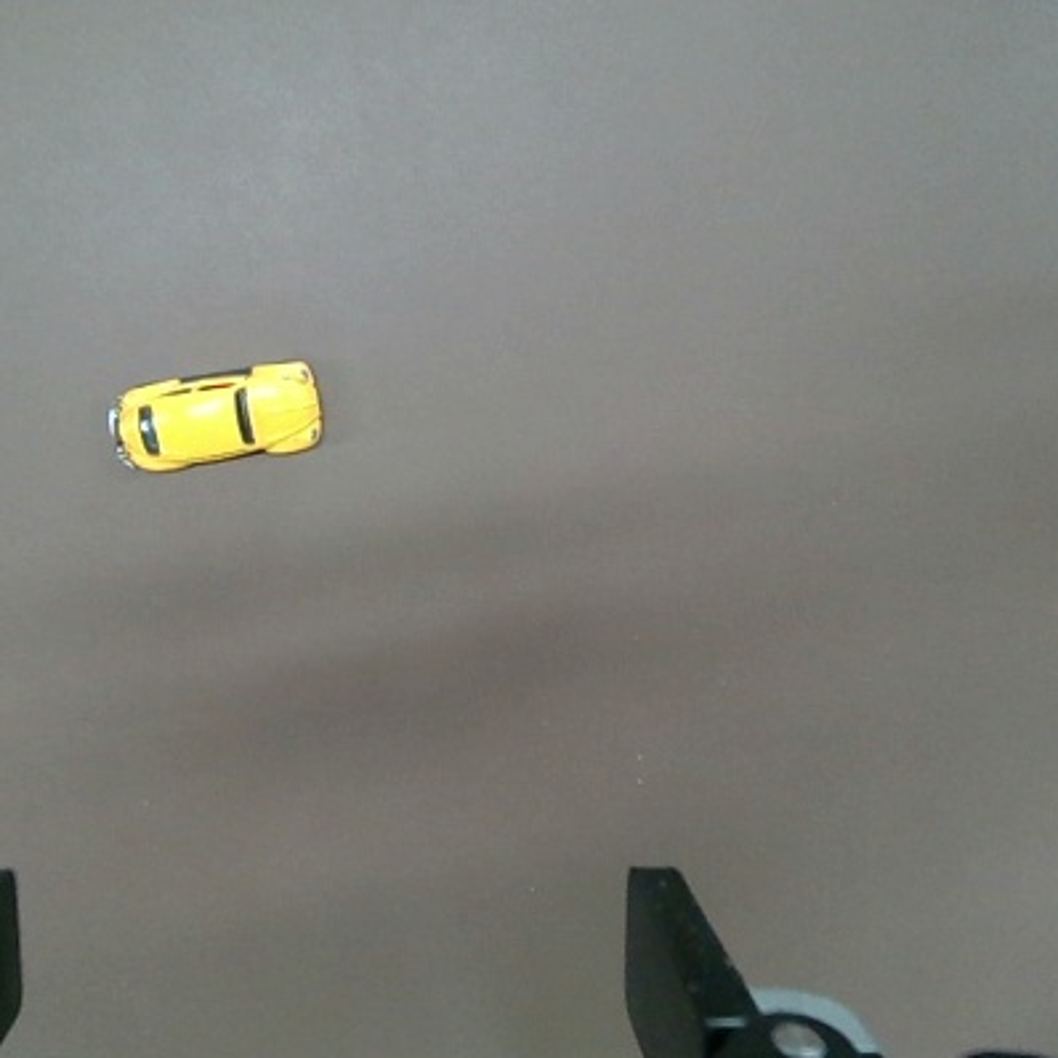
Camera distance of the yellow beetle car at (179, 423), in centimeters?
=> 52.7 cm
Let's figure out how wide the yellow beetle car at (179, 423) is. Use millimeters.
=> 45 mm
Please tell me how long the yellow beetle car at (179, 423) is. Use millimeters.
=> 109 mm
